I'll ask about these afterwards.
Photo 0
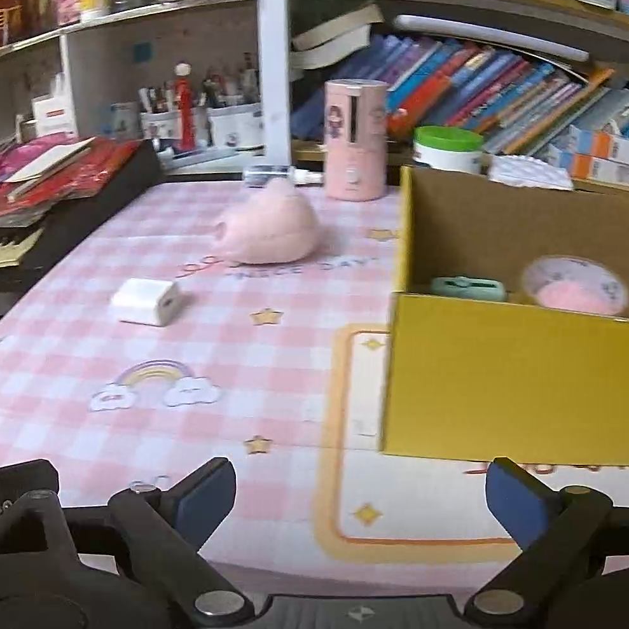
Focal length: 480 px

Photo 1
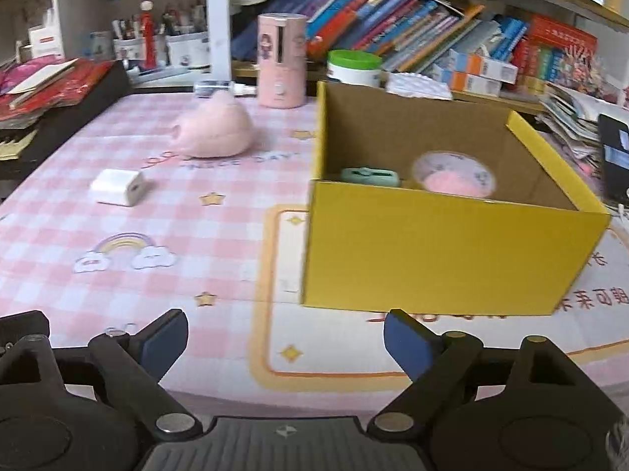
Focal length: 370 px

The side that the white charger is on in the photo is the left.
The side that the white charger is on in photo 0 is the left.
